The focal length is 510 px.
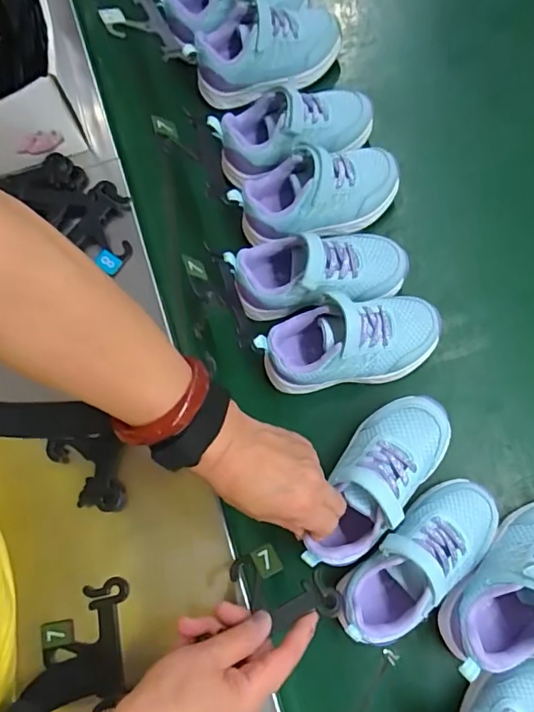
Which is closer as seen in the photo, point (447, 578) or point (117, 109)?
point (447, 578)

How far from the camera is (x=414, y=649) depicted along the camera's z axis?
1.308 ft

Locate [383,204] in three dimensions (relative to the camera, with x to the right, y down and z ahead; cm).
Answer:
(11.9, -15.0, 52.0)

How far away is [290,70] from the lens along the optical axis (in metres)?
0.579

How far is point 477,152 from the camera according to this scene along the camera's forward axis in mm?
551

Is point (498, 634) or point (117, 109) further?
point (117, 109)

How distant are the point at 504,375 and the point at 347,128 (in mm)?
294

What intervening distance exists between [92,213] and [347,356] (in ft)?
1.001

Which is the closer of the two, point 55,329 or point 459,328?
point 55,329

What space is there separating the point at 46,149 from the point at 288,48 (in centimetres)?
27.0

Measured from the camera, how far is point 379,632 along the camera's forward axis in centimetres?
35.9

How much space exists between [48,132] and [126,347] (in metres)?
0.353

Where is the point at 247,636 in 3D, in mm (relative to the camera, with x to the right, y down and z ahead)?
(-13, 189, 327)

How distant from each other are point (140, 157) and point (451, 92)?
362 mm

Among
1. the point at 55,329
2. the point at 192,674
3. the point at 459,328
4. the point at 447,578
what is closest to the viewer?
the point at 55,329

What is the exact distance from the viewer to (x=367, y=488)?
1.196 ft

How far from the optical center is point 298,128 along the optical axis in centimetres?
51.6

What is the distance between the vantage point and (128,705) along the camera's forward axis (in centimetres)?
28.8

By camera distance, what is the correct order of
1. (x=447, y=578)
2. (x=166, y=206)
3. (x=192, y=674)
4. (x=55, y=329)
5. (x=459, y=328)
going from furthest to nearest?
(x=166, y=206), (x=459, y=328), (x=447, y=578), (x=192, y=674), (x=55, y=329)

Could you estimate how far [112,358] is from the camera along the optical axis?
285 mm

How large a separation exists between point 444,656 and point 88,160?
0.593m

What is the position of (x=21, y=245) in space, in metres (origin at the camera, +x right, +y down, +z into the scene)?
(-0.109, -0.048, 0.245)

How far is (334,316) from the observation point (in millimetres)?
442
